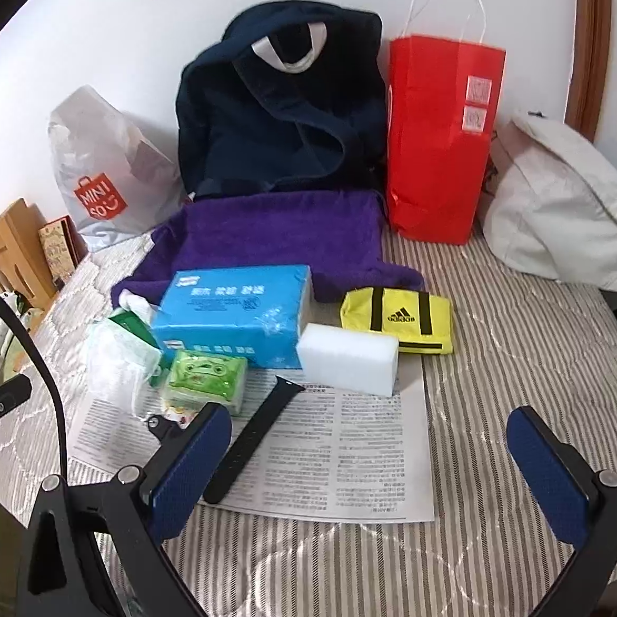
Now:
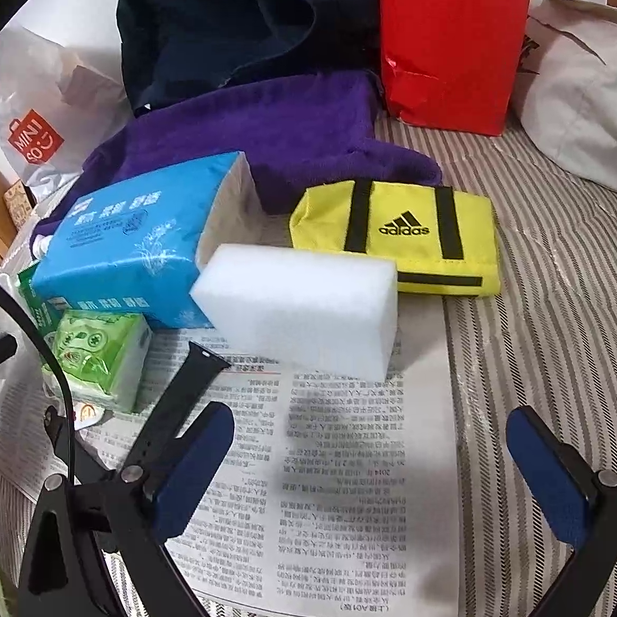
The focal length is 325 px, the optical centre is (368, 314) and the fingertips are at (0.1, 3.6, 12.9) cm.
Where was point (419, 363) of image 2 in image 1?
[408, 388]
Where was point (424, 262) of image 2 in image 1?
[412, 336]
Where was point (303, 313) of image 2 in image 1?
[354, 362]
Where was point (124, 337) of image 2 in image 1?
[238, 369]
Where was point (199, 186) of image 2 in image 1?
[290, 287]
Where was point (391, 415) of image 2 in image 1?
[395, 412]
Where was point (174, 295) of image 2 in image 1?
[275, 348]
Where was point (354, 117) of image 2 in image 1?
[369, 235]
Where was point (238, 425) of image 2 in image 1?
[312, 419]
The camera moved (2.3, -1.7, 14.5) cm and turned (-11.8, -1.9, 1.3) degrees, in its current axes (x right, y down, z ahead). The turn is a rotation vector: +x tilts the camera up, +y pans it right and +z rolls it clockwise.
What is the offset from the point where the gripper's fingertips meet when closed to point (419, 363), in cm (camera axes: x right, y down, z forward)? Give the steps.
Match in image 1: (408, 388)
Lens distortion: small
With the camera's turn undone = (408, 388) rotated by (11.8, 1.9, -1.3) degrees = (419, 319)
Shift in y = 319 - 363 = -44 px
Pixels from centre = 319 - 314 = 5 px
Depth = (focal length · move down - pixels from centre · move ahead) / shift = (325 · (-1.7) - 5 · 14.5) / (-44) = (-552.5 - 72.5) / (-44) = -625 / (-44) = 14.2 cm
Right of the camera = (x - centre x) · depth / focal length = (419 - 368) · 14.2 / 325 = 2.2 cm
Down from the camera = (y - centre y) · depth / focal length = (363 - 314) · 14.2 / 325 = 2.1 cm
Offset = (right, down, depth) - fingertips = (2.2, 2.1, 14.2) - (0.1, 3.6, 12.9) = (2.1, -1.5, 1.3) cm
If I closed now, would that point be between the fingertips? no
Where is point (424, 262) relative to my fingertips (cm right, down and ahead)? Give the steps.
Match in image 1: (412, 336)
Lens distortion: small
With the camera's turn undone = (412, 336) rotated by (11.8, 1.9, -1.3) degrees = (423, 268)
Shift in y = 268 - 262 = 6 px, too small to triangulate
Depth by eye ≈ 15.3 cm
Right of the camera = (x - centre x) · depth / focal length = (424 - 368) · 15.3 / 325 = 2.6 cm
Down from the camera = (y - centre y) · depth / focal length = (262 - 314) · 15.3 / 325 = -2.4 cm
Offset = (right, down, depth) - fingertips = (2.6, -2.4, 15.3) - (0.1, 3.6, 12.9) = (2.5, -6.0, 2.4) cm
If I closed now, would that point be between the fingertips? no
